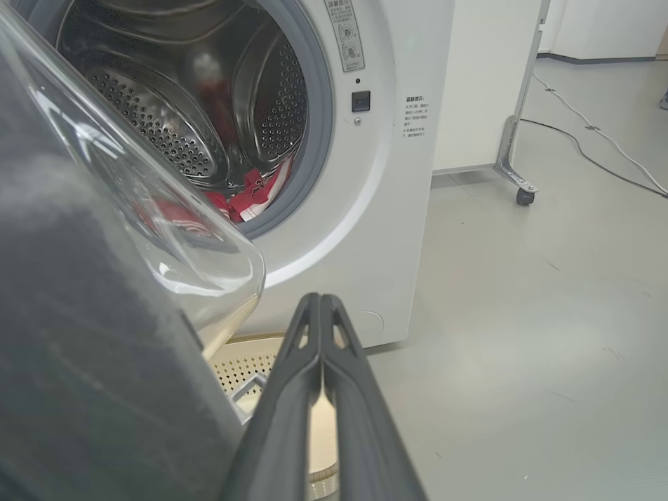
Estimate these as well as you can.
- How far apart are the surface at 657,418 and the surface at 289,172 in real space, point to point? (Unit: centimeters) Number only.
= 71.9
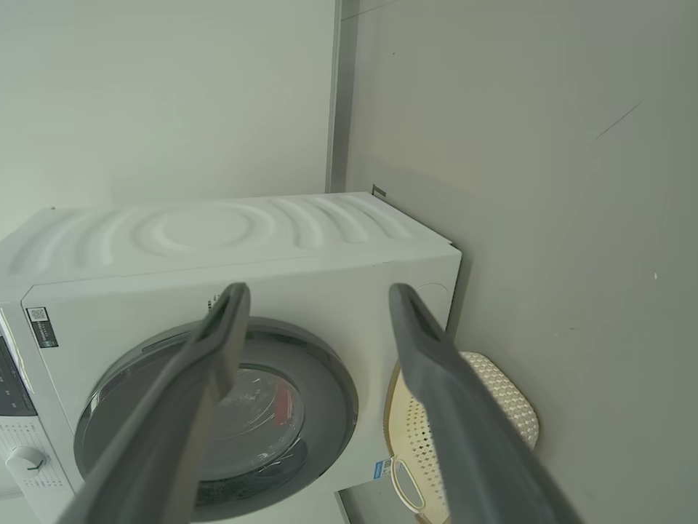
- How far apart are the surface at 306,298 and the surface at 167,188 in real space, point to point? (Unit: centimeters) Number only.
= 65.2
